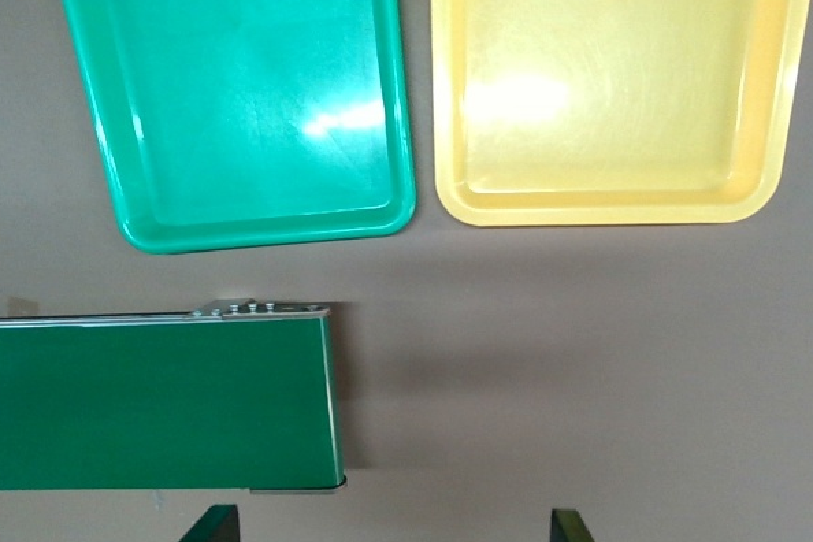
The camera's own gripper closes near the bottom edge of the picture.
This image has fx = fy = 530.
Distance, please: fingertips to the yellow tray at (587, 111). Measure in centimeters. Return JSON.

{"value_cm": 37.2}

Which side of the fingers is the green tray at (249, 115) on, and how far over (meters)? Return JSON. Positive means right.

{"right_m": -0.139}

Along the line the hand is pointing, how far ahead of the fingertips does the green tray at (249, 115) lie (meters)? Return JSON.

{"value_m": 0.298}

